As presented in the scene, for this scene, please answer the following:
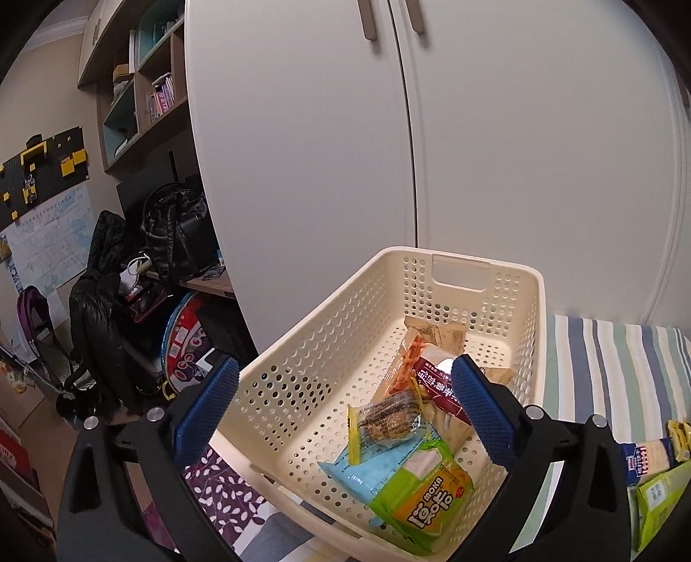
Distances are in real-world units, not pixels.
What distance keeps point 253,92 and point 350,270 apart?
1.141ft

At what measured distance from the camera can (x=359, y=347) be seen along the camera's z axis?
0.952ft

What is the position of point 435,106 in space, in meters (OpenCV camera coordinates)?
(0.112, -0.213, 0.254)

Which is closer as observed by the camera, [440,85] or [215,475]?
[440,85]

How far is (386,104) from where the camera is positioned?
27.8 cm

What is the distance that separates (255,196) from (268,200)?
0.102 feet

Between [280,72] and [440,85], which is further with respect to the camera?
[280,72]

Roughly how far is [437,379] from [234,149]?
18.68 inches

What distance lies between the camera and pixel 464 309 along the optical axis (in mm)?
294

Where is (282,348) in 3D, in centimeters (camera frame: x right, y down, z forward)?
(-4.6, 5.0, 19.9)

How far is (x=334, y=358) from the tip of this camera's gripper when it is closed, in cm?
12.7

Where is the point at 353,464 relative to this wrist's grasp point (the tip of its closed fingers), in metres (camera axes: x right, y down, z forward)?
(0.008, 0.101, 0.036)

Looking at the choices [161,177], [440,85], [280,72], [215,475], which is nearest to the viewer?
[440,85]

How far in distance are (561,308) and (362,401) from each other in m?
0.314

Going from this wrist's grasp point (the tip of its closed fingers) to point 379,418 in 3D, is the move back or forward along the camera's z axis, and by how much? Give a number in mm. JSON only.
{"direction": "forward", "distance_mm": 50}

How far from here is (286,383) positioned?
203 millimetres

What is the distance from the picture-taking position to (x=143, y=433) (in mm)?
51

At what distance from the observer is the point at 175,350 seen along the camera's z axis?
30.69 inches

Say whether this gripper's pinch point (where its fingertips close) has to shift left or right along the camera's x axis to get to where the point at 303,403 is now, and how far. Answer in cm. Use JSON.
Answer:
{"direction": "left", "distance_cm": 3.5}

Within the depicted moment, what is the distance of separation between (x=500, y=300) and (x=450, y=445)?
0.171m

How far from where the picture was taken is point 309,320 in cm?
22.0

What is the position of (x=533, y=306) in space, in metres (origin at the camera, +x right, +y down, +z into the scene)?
(0.188, 0.023, 0.213)

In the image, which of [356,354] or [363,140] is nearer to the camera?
[356,354]

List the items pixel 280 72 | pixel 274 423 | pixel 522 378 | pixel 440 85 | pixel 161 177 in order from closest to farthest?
pixel 522 378
pixel 274 423
pixel 440 85
pixel 280 72
pixel 161 177

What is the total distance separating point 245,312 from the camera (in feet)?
2.130

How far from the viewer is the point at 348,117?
30.8 cm

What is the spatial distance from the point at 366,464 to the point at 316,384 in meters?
0.092
